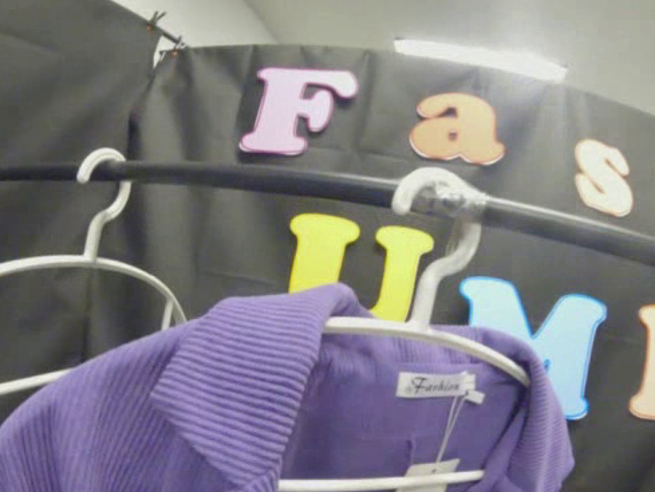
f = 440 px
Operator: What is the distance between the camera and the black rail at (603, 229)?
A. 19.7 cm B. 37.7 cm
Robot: A
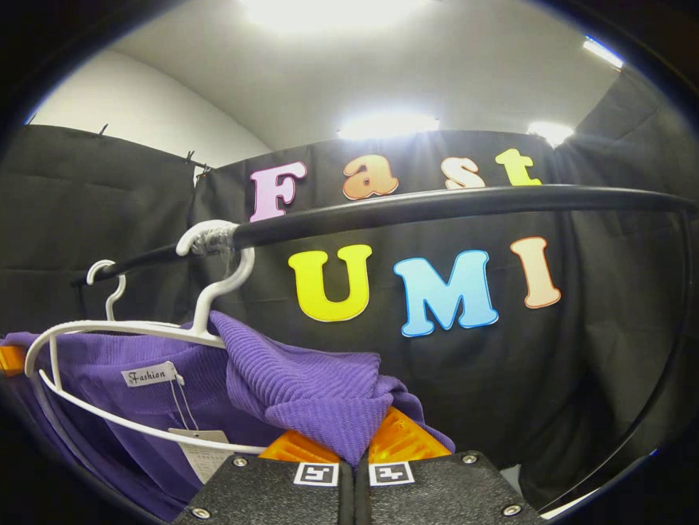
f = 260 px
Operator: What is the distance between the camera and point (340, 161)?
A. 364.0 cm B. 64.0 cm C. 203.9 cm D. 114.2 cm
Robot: D
